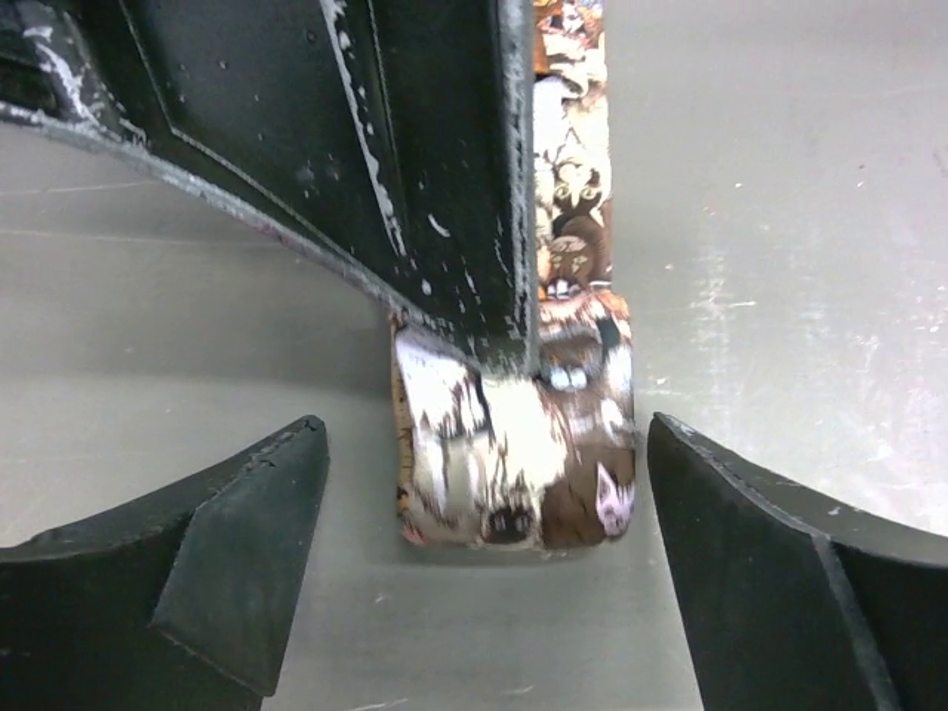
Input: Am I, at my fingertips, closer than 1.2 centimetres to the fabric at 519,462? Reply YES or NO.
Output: NO
